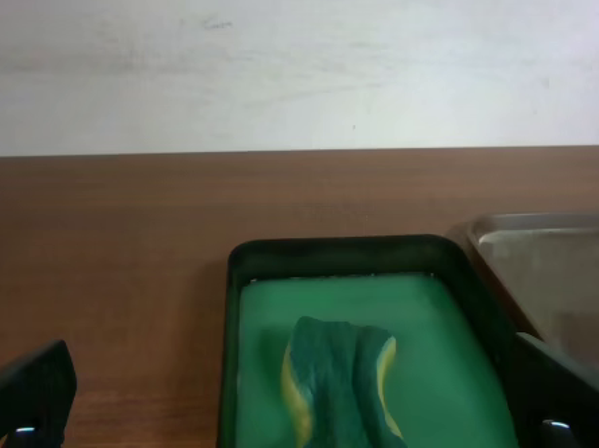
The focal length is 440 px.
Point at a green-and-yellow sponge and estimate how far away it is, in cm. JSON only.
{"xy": [339, 354], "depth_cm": 27.0}
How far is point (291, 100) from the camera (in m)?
0.595
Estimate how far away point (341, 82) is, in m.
0.590
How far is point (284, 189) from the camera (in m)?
0.526
